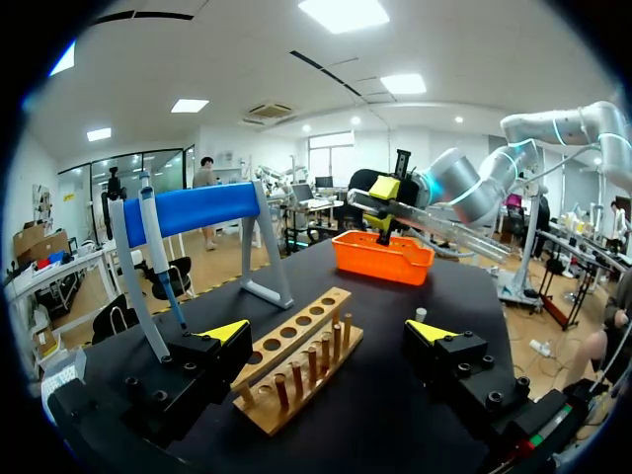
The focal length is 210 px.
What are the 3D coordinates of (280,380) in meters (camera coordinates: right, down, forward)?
(-0.049, 0.142, 0.188)

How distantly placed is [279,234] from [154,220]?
3.259 meters

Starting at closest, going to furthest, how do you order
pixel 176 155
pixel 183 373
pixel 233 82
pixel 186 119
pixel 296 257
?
pixel 183 373 → pixel 296 257 → pixel 233 82 → pixel 186 119 → pixel 176 155

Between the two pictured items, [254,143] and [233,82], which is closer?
[233,82]

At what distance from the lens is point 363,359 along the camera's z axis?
301 millimetres

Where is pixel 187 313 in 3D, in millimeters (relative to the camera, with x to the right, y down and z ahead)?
(-320, 152, 388)

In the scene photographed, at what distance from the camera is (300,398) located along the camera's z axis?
0.706 ft

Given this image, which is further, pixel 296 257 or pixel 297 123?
pixel 297 123

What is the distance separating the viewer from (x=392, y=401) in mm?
217

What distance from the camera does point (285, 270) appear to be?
63.8 cm

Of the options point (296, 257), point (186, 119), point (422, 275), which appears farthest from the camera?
point (186, 119)

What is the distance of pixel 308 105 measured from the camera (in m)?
3.469

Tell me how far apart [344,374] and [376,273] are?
348mm

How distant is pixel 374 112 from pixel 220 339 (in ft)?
15.047

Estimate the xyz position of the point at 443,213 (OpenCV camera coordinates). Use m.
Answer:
(1.173, -0.335, 1.852)

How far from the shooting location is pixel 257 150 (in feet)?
16.016

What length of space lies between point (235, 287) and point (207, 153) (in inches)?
185.41

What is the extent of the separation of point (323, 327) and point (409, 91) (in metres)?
3.630

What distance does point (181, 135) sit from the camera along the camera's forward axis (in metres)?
3.858

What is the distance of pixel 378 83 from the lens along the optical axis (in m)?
2.423

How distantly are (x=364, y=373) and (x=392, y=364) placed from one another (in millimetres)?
48

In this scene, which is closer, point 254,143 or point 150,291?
point 150,291

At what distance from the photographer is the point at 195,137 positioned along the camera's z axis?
12.437 ft
